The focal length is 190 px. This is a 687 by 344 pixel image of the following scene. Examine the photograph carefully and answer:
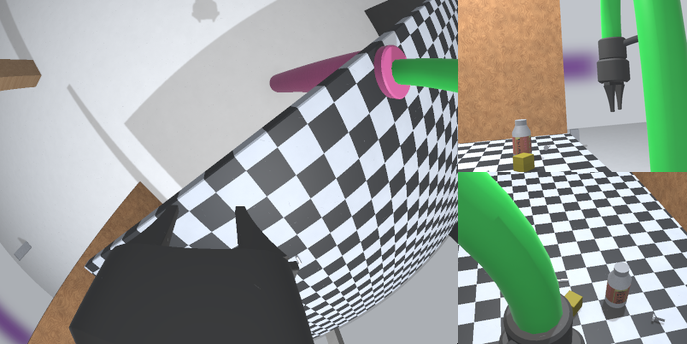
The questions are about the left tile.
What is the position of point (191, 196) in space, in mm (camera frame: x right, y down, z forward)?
(-54, 36, 269)

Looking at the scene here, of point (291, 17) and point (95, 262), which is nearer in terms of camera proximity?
point (95, 262)

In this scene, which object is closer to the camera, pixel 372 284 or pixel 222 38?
pixel 372 284

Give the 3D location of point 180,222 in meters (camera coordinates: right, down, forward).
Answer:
(-0.076, 0.080, 0.287)

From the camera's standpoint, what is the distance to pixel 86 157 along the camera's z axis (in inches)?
36.18

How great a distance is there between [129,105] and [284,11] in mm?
938

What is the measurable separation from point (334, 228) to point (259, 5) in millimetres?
979

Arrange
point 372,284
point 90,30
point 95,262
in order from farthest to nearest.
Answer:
point 90,30 → point 372,284 → point 95,262

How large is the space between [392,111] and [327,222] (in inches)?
9.07

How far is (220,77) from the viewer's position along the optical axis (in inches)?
31.74

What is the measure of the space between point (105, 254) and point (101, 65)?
939 millimetres

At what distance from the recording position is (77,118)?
2.700 feet

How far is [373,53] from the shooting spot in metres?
0.19

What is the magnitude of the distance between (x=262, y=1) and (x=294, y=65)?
1.233 ft

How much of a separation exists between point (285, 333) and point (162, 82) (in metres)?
0.96

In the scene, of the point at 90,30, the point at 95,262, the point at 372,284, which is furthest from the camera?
the point at 90,30

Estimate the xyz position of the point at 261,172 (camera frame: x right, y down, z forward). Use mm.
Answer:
(46, 1, 258)

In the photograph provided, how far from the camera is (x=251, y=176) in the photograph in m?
0.26

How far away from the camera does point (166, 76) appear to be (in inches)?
30.96

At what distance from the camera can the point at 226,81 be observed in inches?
32.00

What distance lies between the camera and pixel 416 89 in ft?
0.69

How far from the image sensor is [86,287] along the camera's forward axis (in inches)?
15.46
